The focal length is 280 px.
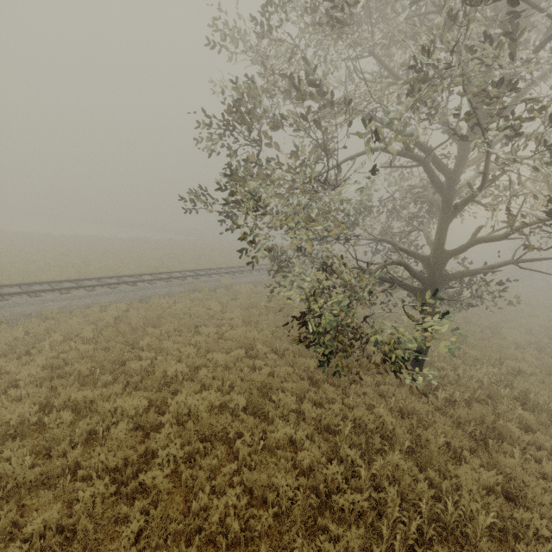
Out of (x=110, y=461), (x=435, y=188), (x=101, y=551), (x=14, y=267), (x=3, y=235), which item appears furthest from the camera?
(x=3, y=235)

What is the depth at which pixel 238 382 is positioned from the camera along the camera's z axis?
8.24 meters

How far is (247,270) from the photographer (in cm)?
2353

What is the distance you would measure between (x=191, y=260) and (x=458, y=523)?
26.1 metres

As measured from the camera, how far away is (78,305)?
12438mm

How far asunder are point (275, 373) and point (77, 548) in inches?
231

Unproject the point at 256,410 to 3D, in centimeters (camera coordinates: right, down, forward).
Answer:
(-52, 360, 737)

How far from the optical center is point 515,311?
67.3 ft

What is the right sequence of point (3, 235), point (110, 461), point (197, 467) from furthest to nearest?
point (3, 235), point (197, 467), point (110, 461)

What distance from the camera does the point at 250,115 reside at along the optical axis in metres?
6.34

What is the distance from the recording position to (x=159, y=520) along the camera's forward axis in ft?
13.8

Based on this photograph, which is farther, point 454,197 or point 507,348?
point 507,348

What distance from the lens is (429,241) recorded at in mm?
9859

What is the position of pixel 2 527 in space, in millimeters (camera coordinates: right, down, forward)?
(-4077, 3743, 4109)

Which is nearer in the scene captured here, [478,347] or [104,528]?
[104,528]

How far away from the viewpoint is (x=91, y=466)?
208 inches

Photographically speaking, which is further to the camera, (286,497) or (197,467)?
(197,467)

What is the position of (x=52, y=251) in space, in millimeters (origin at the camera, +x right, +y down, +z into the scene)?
(-19539, -2146, 24094)

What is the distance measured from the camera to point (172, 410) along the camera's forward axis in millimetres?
6621

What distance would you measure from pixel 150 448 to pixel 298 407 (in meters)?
3.75

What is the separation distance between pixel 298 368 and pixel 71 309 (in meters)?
10.2

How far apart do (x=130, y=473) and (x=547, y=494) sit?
316 inches

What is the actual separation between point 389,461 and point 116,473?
537 centimetres
